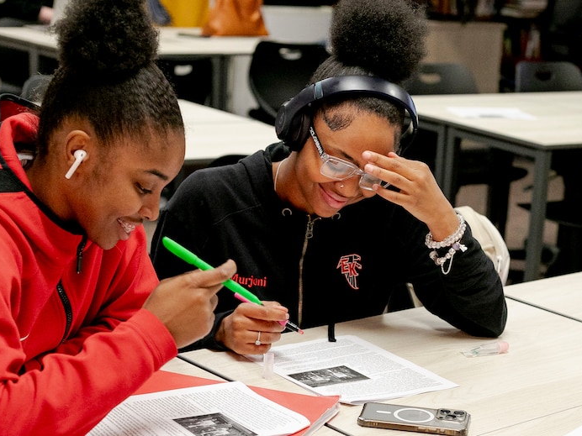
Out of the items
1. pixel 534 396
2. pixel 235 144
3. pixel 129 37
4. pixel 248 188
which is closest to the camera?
pixel 129 37

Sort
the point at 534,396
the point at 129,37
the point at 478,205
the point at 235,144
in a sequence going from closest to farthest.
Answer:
the point at 129,37 < the point at 534,396 < the point at 235,144 < the point at 478,205

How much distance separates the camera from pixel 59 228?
1141 millimetres

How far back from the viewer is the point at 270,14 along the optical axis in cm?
649

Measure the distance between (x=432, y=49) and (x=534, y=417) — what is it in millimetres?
5559

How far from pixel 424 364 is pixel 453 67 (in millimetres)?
3119

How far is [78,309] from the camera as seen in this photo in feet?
4.27

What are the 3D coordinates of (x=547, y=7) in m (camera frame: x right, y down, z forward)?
(2.16, -1.78, 7.33)

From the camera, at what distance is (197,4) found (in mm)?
5747

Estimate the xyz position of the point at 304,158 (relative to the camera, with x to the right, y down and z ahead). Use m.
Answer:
(0.02, -0.11, 1.59)

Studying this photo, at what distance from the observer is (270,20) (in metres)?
6.51

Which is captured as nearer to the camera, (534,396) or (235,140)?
(534,396)

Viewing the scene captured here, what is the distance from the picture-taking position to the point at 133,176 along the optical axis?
1.10m

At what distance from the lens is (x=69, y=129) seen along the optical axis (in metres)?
1.10

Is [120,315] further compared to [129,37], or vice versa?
[120,315]

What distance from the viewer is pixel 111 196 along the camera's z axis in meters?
1.11

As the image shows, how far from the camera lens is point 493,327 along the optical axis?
1613 millimetres

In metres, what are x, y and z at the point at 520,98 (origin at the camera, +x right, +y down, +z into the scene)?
(1.09, -0.57, 4.13)

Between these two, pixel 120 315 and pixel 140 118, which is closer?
pixel 140 118

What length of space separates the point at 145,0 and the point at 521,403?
0.81 metres

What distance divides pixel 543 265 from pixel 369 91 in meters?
2.91

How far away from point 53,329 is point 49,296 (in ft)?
0.31

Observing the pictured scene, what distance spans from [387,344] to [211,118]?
1960 mm
